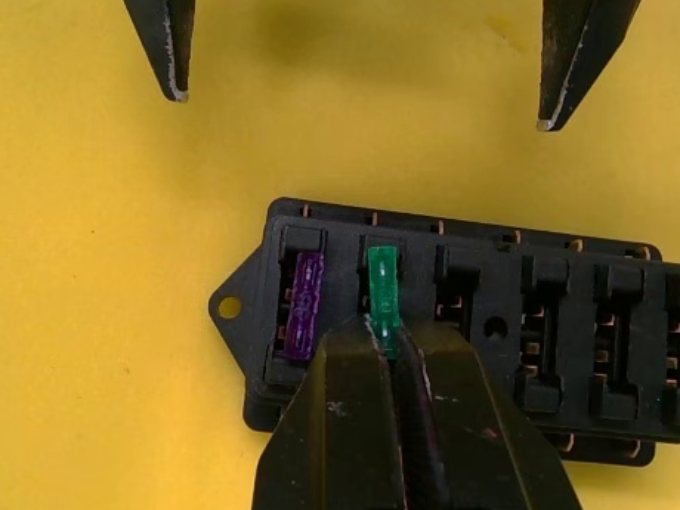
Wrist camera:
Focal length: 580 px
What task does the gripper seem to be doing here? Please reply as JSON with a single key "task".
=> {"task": "inserting or removing a fuse in a fuse box"}
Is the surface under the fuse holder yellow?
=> Yes, the surface is yellow.
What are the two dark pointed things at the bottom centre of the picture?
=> Gripper fingers
Say the depth of the purple fuse @ (303, 306). Answer in m.
=> Around 0.109 meters.
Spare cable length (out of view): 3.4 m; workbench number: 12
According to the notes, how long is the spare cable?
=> The spare cable is 3.4 m long.
camera to the spot at (665, 314) distance pls
Answer in m.
=> Around 0.114 meters.
